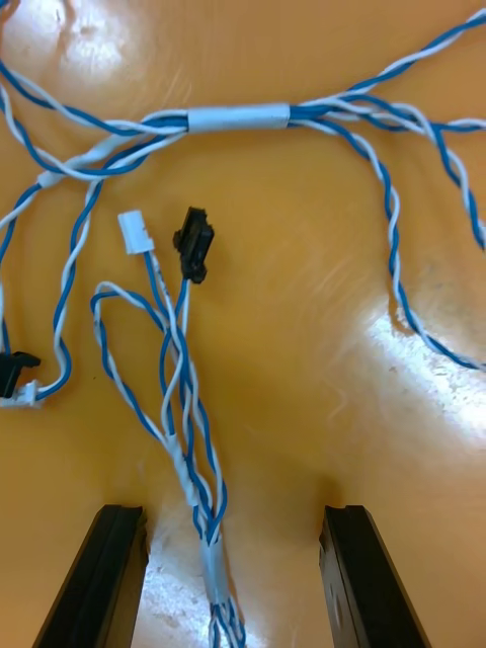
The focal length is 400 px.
Judging by eye, the spot at 88,624 is 7 centimeters from the camera.
A straight line from the spot at 188,346 to the spot at 118,565 would be 5 centimeters long.
The 3D distance between the spot at 198,161 and the spot at 272,505 comes to 9 centimeters.
The spot at 118,565 appears at a camera distance of 8 centimeters.
